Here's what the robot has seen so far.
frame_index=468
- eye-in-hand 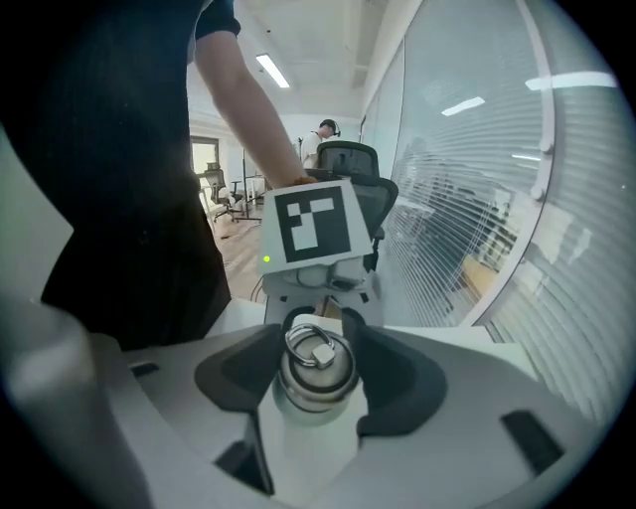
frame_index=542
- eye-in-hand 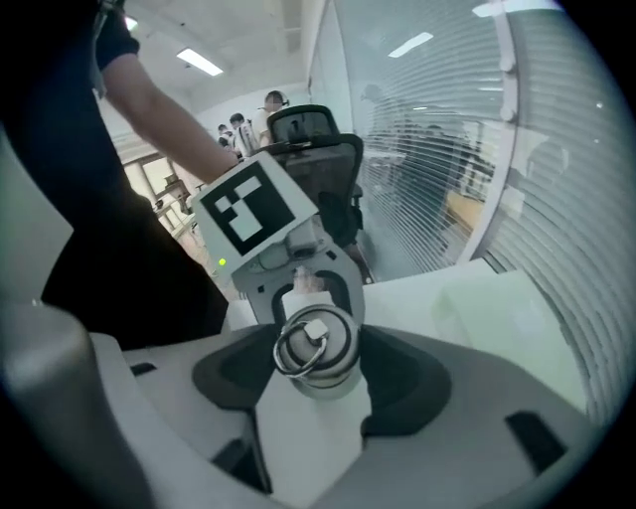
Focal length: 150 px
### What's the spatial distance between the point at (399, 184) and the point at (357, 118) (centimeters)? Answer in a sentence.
The Euclidean distance from the point at (399, 184) to the point at (357, 118) measures 60.8 cm.

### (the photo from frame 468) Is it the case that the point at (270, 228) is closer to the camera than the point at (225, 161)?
yes

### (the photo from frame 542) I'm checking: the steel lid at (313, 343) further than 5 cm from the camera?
yes

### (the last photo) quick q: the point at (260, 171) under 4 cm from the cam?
no

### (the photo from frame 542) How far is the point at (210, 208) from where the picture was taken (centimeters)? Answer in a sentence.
By my estimate, the point at (210, 208) is 9.0 cm from the camera.

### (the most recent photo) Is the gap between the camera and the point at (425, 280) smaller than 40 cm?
yes

